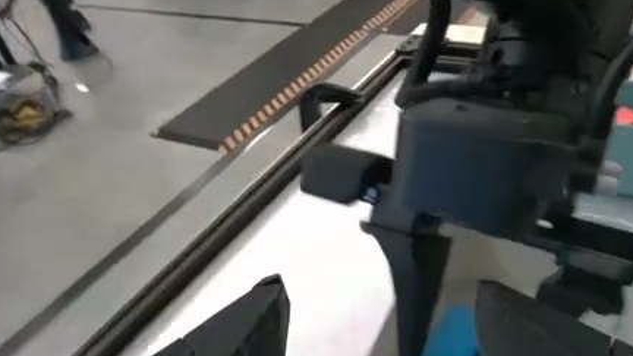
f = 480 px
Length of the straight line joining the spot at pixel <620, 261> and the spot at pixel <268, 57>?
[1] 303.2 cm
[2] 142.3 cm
[1] 303.2 cm
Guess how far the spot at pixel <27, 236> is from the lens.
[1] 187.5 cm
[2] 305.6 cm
[1] 187.5 cm
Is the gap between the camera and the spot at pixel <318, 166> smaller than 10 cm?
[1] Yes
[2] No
[2] No
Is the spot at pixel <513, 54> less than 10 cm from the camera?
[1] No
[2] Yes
[1] No
